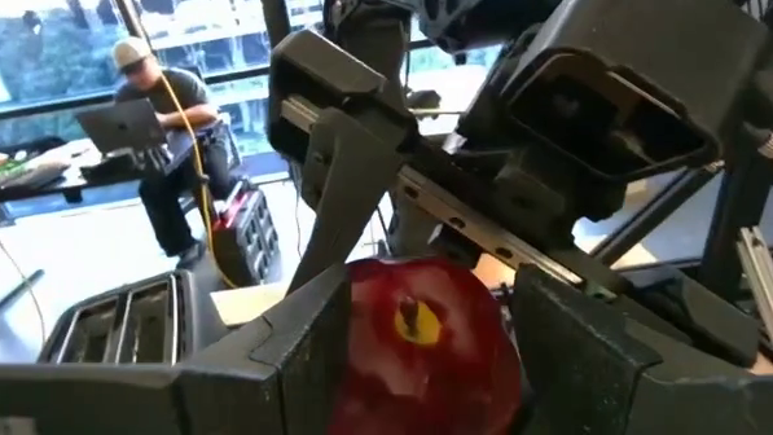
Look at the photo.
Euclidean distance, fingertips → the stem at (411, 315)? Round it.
Approximately 1 cm.

